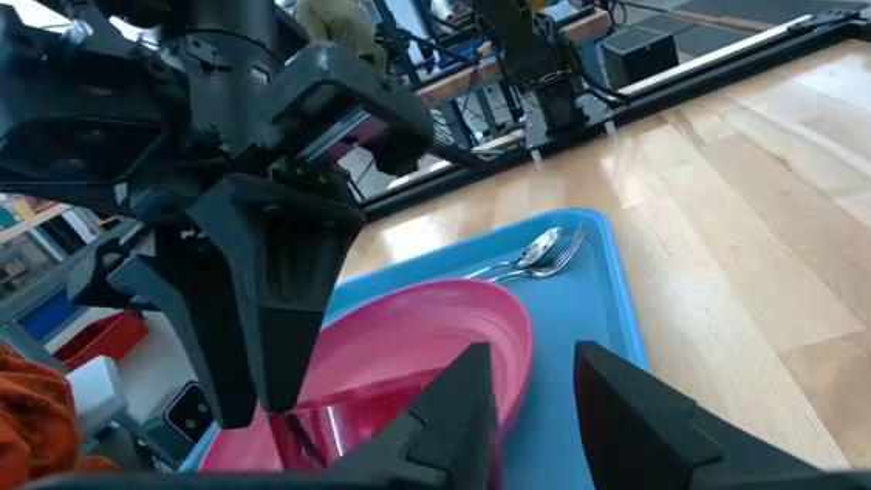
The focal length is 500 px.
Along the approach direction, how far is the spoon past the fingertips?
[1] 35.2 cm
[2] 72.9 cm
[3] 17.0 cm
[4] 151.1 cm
1
